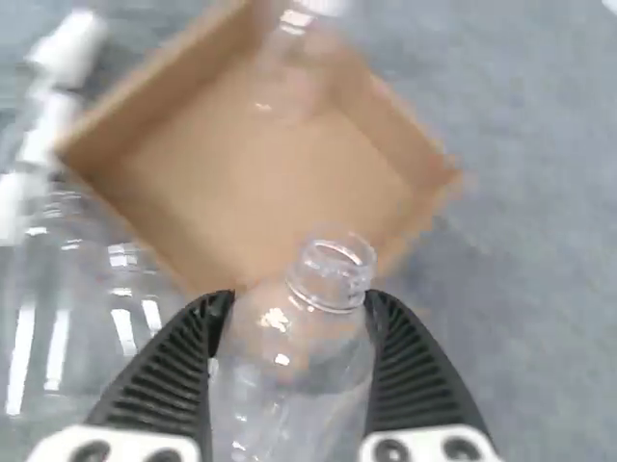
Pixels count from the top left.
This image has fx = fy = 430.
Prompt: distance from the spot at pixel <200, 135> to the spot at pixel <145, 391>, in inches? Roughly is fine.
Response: 10

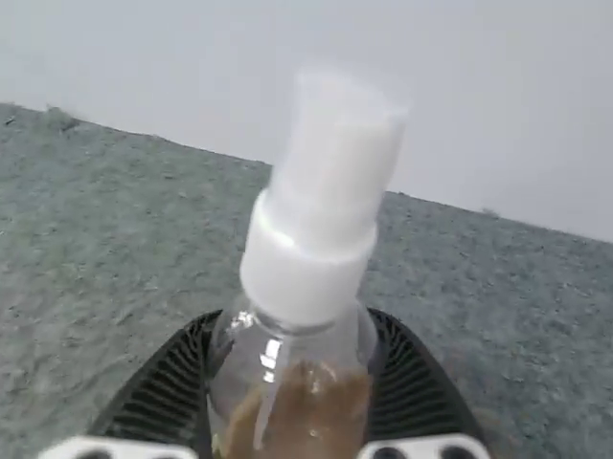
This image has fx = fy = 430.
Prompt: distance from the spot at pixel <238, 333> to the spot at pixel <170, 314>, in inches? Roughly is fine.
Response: 7

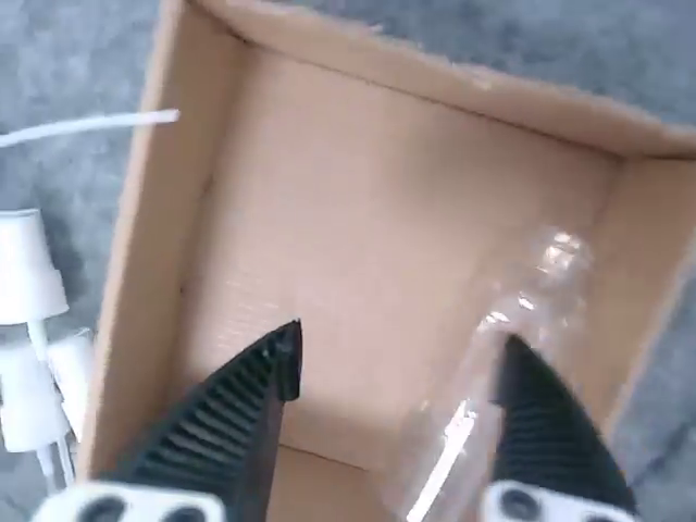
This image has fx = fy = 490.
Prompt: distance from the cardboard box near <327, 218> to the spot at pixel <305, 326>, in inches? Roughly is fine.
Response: 2

